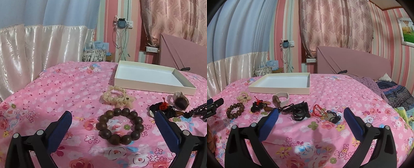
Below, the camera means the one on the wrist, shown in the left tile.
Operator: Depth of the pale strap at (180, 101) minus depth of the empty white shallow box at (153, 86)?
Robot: -7.4 cm
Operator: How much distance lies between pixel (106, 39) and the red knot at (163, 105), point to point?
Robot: 110.7 cm
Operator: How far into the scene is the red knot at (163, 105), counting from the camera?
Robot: 21.3 cm
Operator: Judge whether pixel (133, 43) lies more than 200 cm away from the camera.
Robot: no
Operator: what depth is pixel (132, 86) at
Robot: 30.8 cm
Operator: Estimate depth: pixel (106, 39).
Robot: 113.7 cm
